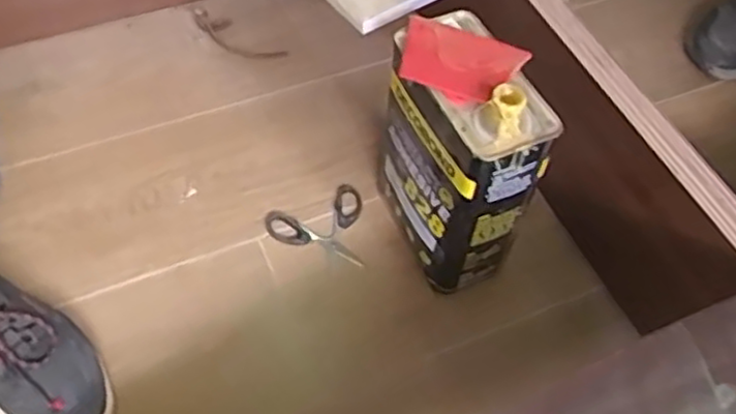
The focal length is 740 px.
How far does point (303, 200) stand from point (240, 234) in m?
0.085

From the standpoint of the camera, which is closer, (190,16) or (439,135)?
(439,135)

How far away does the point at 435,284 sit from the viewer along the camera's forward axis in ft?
2.636

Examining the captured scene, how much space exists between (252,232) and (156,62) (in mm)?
316

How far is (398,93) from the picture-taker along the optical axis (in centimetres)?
70.9

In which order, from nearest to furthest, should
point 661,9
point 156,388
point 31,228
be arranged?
point 156,388 < point 31,228 < point 661,9

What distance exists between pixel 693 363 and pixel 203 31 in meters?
0.760

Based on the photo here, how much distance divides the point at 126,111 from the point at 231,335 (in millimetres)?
349

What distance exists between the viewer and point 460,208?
2.199 feet

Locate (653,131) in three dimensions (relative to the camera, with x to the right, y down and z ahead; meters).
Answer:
(0.264, -0.069, 0.684)

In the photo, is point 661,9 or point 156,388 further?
point 661,9

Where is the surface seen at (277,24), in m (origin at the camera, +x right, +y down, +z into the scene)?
(-0.126, -0.254, 1.031)

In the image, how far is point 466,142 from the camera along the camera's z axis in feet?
2.021

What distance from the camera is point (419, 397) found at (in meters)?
0.743

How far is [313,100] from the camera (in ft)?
3.155

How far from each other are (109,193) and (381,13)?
15.04 inches

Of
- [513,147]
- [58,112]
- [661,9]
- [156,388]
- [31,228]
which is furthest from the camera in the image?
[661,9]

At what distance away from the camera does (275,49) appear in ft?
3.372

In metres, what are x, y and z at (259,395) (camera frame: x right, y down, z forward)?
(-0.111, 0.193, 0.758)

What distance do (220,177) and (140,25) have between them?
30.4cm

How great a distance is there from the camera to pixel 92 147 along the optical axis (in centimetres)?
90.3

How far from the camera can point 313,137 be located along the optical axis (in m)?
0.926
